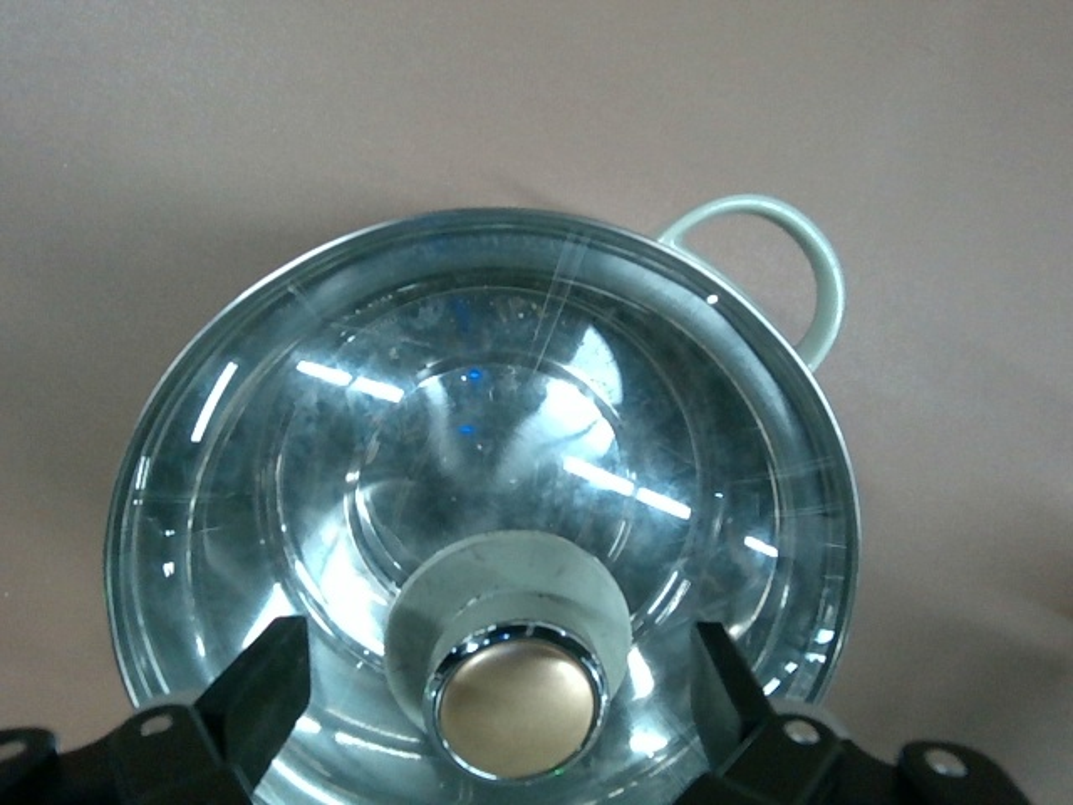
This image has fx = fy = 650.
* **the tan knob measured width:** 3.9 centimetres
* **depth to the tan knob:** 15.3 centimetres
